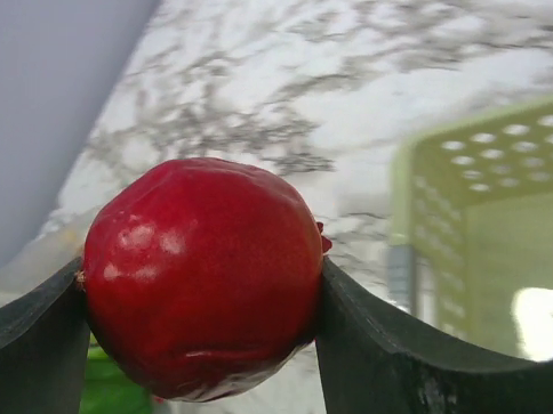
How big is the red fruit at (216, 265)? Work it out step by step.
Real size ≈ 6.6 cm
Edges: (111, 355), (300, 196)
Size in the image = √((300 − 111)² + (355 − 196)²) = 247 px
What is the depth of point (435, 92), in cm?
34.6
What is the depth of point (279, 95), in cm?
47.7
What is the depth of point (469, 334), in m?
0.26
